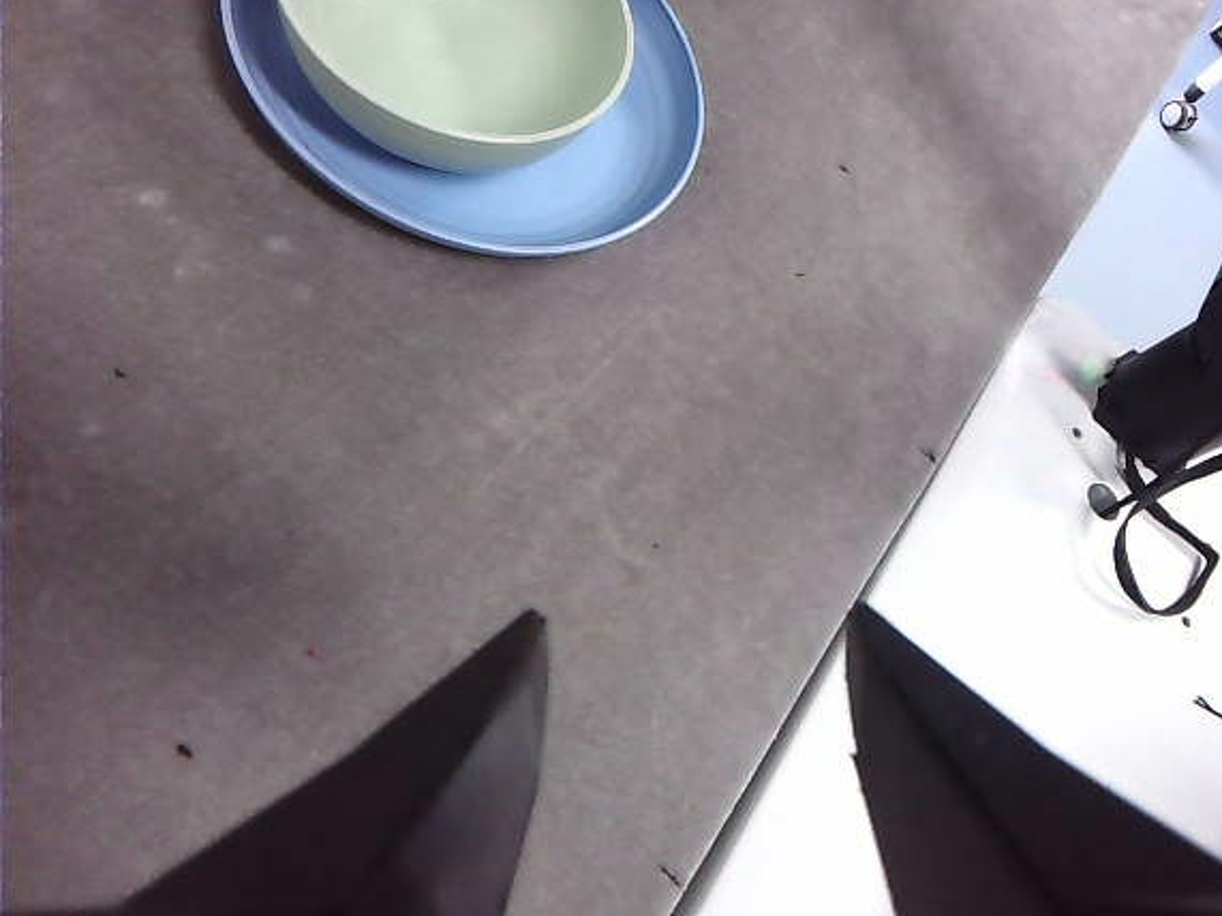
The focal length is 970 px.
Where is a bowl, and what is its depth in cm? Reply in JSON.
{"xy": [454, 18], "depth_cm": 43.6}
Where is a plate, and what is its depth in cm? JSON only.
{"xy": [591, 193], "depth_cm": 43.1}
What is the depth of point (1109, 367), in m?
0.55
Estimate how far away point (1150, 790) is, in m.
0.44
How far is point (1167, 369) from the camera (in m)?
0.48
